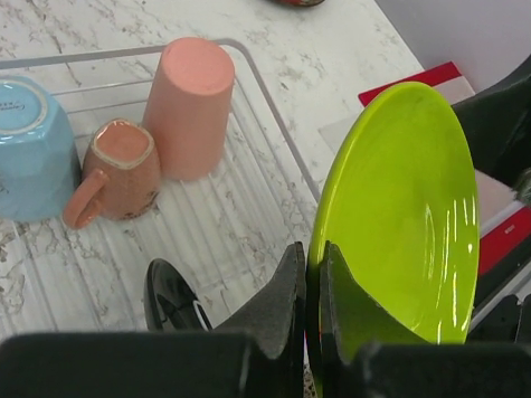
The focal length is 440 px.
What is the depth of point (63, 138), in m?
0.328
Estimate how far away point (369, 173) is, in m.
0.183
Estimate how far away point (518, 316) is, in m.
0.562
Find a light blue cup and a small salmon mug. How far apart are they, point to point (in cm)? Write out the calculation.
Light blue cup: at (15, 134), depth ≈ 29.7 cm
Small salmon mug: at (119, 187), depth ≈ 36.2 cm
Offset across the image ≈ 5.4 cm
Depth offset = 36.2 - 29.7 = 6.5 cm
Straight-line distance = √(offset across the image² + depth offset²) = √(5.4² + 6.5²) = 8.5 cm
